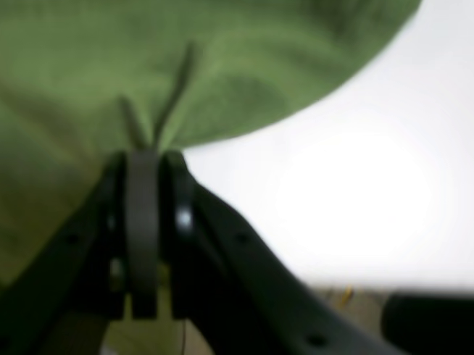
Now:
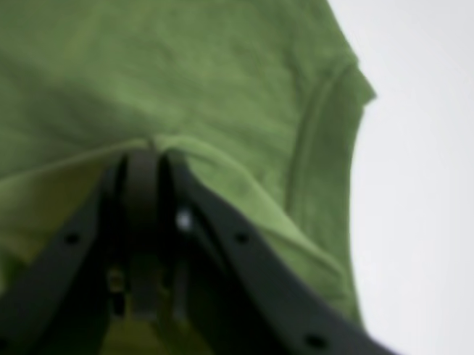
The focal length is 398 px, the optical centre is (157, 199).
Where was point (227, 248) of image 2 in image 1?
on the gripper
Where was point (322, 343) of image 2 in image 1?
on the gripper
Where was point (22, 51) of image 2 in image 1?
out of view
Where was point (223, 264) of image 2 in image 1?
on the gripper
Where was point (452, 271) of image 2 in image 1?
out of view
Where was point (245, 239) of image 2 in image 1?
on the gripper
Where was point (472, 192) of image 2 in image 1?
out of view
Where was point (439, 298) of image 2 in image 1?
out of view
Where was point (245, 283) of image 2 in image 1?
on the gripper
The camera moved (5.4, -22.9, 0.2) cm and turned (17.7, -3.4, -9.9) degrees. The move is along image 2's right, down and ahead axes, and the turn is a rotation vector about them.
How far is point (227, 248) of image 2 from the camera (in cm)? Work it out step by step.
In image 1: it moves with the camera, so can't triangulate
Depth by eye ≈ 7.8 cm
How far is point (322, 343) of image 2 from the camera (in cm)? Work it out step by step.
In image 1: it moves with the camera, so can't triangulate
Depth by eye ≈ 5.8 cm
